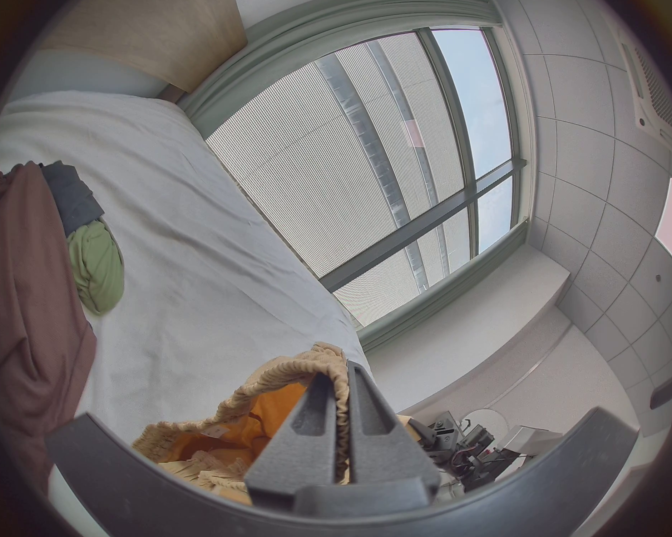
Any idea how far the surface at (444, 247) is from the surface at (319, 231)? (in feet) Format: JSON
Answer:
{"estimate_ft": 3.9}
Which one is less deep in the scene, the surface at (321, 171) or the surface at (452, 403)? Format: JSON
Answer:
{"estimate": "surface at (321, 171)"}
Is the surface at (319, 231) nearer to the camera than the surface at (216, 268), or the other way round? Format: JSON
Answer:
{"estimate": "surface at (216, 268)"}
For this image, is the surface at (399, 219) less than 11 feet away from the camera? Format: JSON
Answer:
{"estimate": true}
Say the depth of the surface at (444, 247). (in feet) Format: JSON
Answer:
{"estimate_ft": 5.3}
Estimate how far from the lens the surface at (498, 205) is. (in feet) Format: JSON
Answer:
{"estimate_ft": 5.1}
